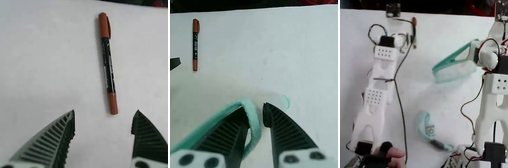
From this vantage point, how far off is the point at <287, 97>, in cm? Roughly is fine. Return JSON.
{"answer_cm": 29}
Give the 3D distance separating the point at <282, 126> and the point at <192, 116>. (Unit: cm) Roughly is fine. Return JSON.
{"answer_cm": 23}
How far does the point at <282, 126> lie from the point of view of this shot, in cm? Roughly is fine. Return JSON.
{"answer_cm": 10}
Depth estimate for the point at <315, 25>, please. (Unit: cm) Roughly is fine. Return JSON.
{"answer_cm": 31}
